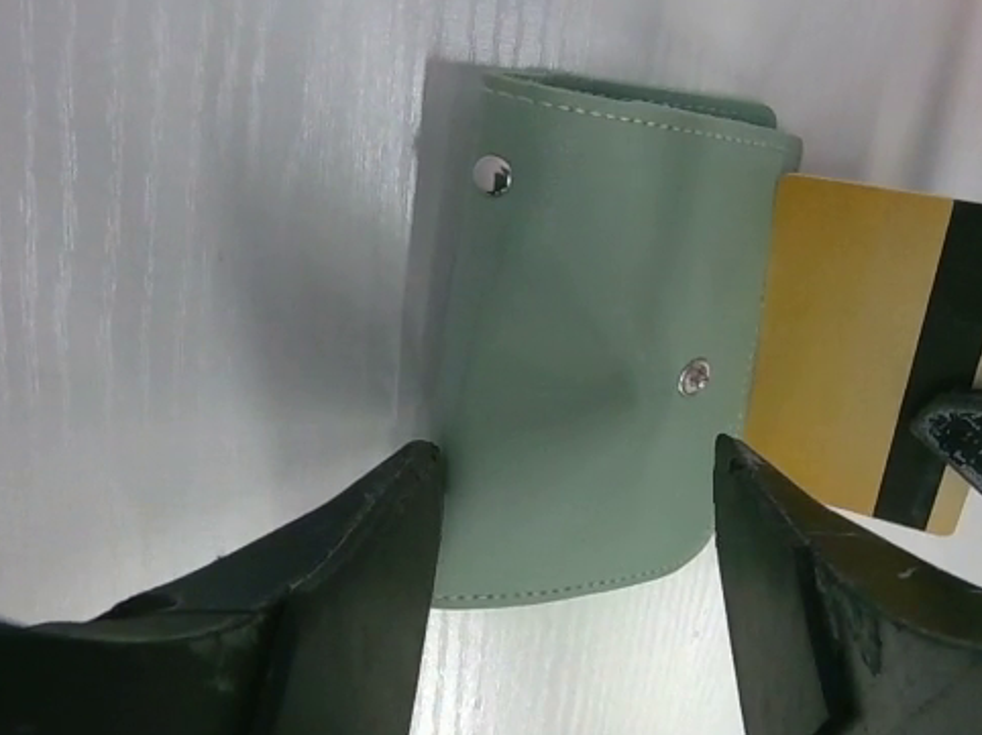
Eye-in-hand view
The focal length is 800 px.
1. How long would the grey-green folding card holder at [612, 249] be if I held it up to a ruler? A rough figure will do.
~11 centimeters.
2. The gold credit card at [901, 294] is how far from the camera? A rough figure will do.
~17 centimeters.
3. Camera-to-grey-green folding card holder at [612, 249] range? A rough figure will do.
~15 centimeters.
